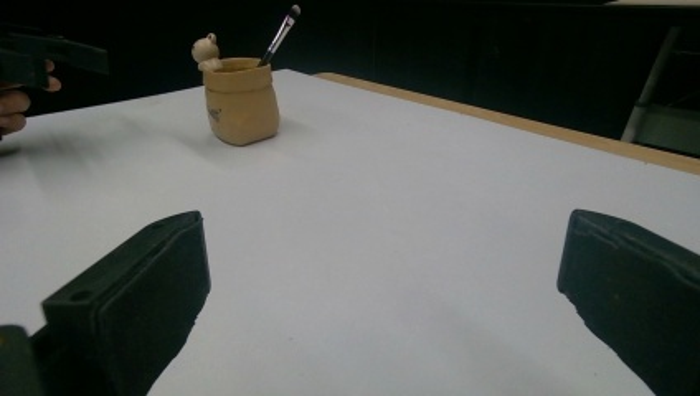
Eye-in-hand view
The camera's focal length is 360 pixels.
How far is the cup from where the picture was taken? 35.6 cm
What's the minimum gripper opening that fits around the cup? 7.2 cm
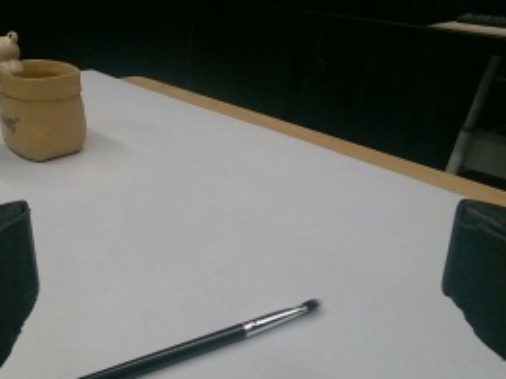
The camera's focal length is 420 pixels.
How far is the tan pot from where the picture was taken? 35.7 cm
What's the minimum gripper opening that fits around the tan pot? 7.2 cm
